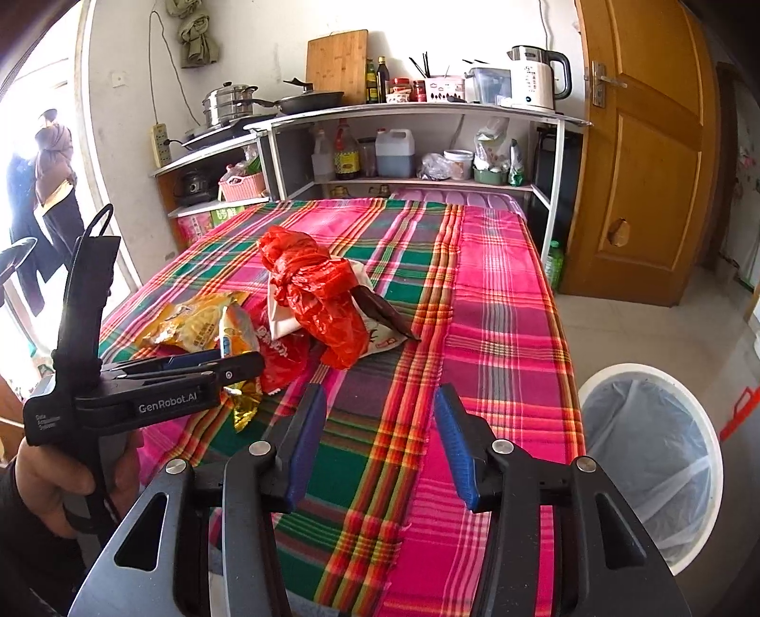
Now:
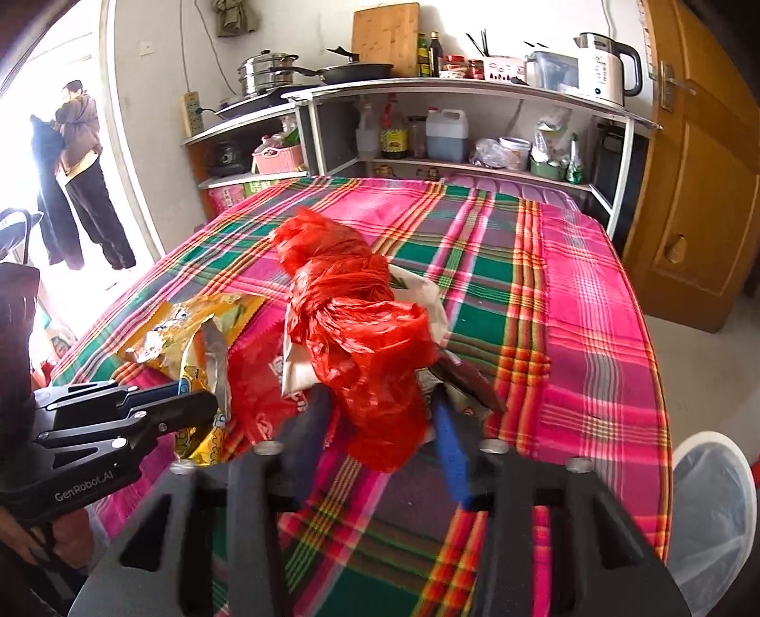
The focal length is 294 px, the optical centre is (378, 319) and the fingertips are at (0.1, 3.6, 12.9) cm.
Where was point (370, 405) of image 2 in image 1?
[328, 320]
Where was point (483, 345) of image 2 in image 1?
[404, 305]
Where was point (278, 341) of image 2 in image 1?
[264, 314]
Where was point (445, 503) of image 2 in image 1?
[379, 395]
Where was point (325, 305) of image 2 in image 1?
[296, 272]
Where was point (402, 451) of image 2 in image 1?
[346, 351]
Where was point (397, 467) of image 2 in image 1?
[348, 367]
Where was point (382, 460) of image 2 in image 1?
[339, 358]
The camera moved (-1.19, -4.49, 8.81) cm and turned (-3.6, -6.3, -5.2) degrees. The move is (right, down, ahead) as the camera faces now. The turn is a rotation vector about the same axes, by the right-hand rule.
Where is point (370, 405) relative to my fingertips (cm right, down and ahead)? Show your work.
Match in image 1: (328, 320)
Lens distortion: small
Corrected for the turn = (328, 320) rotated by (3.6, 6.3, 5.2) degrees = (362, 299)
Disparity in y = 299 - 405 = -106 px
Pixels from centre = 299 - 319 = -20 px
Depth = (focal length * move down - pixels from centre * move ahead) / disparity = (294 * (-4.49) - (-20) * 8.81) / (-106) = (-1320.06 - (-176.2)) / (-106) = -1143.86 / (-106) = 10.8 cm
Right of the camera = (x - centre x) * depth / focal length = (370 - 378) * 10.8 / 294 = -0.3 cm
Down from the camera = (y - centre y) * depth / focal length = (405 - 319) * 10.8 / 294 = 3.2 cm
From the fingertips = (right, down, depth) - fingertips = (-0.3, 3.2, 10.8) - (0.1, 3.6, 12.9) = (-0.4, -0.4, -2.1) cm
Between the fingers? yes
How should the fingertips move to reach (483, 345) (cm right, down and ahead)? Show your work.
Match in image 1: (404, 305)
Lens distortion: small
Corrected for the turn = (404, 305) rotated by (3.6, 6.3, 5.2) degrees = (439, 290)
Disparity in y = 290 - 345 = -55 px
Pixels from centre = 290 - 319 = -29 px
Depth = (focal length * move down - pixels from centre * move ahead) / disparity = (294 * (-4.49) - (-29) * 8.81) / (-55) = (-1320.06 - (-255.49)) / (-55) = -1064.57 / (-55) = 19.4 cm
Right of the camera: about 7.3 cm
Down from the camera: about 1.8 cm
From the fingertips = (right, down, depth) - fingertips = (7.3, 1.8, 19.4) - (0.1, 3.6, 12.9) = (7.2, -1.8, 6.5) cm
Between the fingers? no
